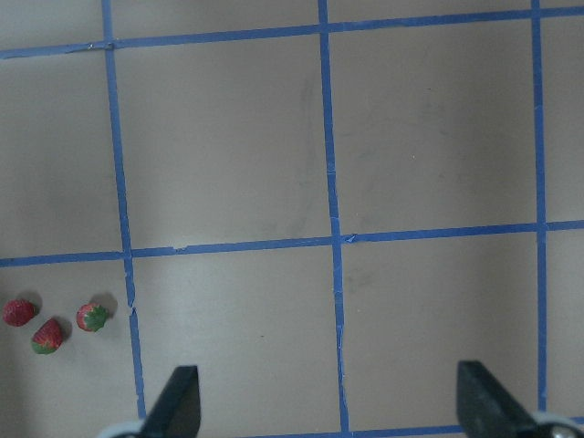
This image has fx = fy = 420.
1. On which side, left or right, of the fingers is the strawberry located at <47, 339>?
Left
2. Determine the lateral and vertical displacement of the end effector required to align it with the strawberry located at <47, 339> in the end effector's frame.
Left by 292mm; down by 109mm
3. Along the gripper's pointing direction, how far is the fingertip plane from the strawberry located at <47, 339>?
Approx. 302mm
